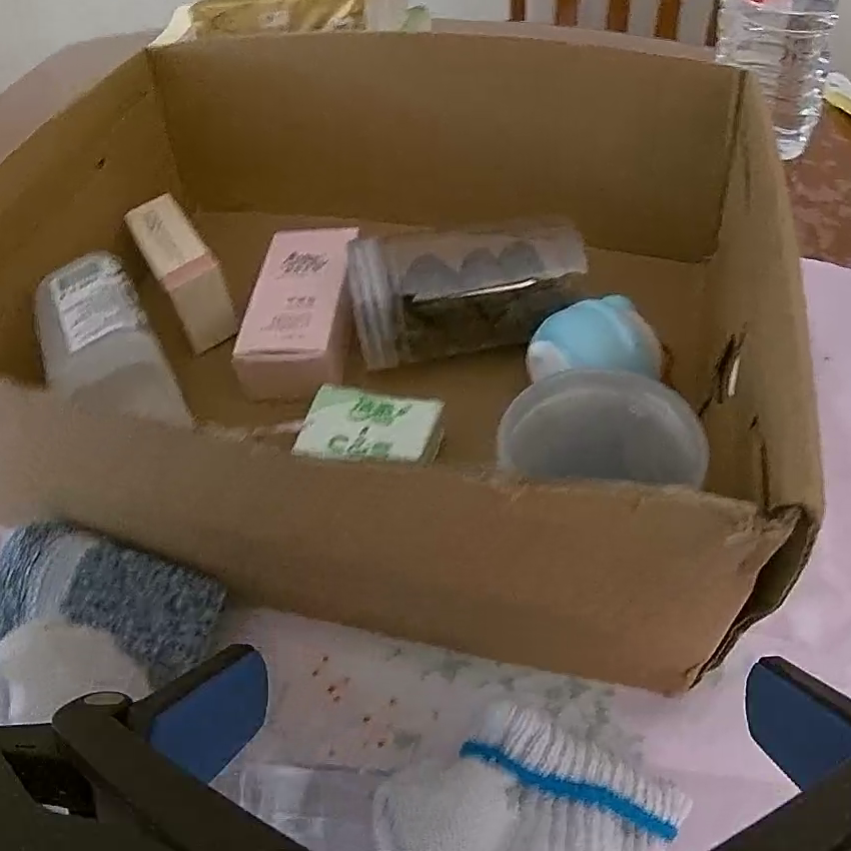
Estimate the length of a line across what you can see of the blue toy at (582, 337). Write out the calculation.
Physical size ~ 4.4 cm
Edges: (533, 337), (657, 337)
Size in pixels = 657 - 533 = 124 px
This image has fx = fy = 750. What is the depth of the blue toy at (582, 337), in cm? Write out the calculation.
Depth = focal length * physical size / size in pixels = 750 * 4.4 / 124 = 26.6 cm
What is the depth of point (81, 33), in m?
1.240
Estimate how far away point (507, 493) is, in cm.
14.1
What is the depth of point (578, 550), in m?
0.152
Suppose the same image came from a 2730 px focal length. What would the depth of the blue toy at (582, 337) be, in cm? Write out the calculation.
Depth = focal length * physical size / size in pixels = 2730 * 4.4 / 124 = 96.9 cm
